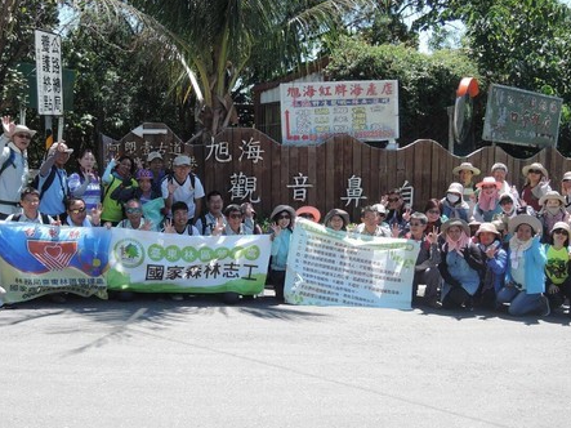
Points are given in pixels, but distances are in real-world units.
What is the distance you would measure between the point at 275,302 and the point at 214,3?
4603mm

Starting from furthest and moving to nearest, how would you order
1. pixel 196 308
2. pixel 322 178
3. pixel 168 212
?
1. pixel 322 178
2. pixel 168 212
3. pixel 196 308

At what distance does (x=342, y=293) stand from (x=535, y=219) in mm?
2392

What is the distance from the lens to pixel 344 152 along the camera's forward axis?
11509mm

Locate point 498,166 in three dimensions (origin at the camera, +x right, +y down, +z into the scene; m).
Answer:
(2.95, -0.65, 10.10)

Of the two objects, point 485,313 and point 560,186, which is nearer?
point 485,313

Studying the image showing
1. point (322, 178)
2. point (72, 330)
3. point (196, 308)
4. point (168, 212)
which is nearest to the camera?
point (72, 330)

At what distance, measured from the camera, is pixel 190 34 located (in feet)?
35.5

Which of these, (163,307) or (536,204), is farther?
(536,204)

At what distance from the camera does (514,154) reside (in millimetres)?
16440

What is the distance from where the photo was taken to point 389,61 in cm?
1528

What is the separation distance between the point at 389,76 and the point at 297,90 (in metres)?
4.28

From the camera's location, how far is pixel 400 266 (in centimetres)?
879

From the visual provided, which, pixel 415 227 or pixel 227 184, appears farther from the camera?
pixel 227 184

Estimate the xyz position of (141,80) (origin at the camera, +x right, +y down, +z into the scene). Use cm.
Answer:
(-347, -320, 1744)

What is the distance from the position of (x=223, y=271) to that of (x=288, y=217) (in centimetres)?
109

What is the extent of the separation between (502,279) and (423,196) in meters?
3.63

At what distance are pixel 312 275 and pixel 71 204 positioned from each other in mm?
3019

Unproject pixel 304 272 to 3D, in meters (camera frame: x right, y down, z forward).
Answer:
(0.23, 0.70, 8.74)

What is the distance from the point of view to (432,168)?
39.1ft

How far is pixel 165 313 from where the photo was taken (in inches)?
302

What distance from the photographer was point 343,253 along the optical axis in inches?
348

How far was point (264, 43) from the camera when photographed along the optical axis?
37.7 ft
